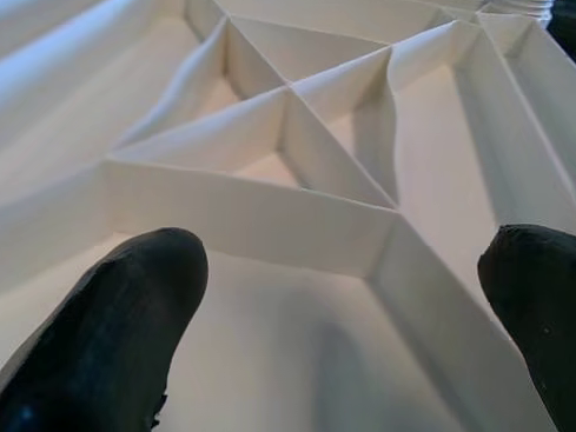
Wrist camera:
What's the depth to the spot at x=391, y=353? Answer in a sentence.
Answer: The spot at x=391, y=353 sits 13.8 cm from the camera.
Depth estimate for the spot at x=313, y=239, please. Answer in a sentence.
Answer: The camera depth at the spot at x=313, y=239 is 14.7 cm.
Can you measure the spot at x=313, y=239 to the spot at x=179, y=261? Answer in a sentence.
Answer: Between the spot at x=313, y=239 and the spot at x=179, y=261, the distance is 6.5 cm.
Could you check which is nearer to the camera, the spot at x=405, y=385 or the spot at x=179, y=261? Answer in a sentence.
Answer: Of the two, the spot at x=405, y=385 and the spot at x=179, y=261, the one nearest the camera is the spot at x=179, y=261.
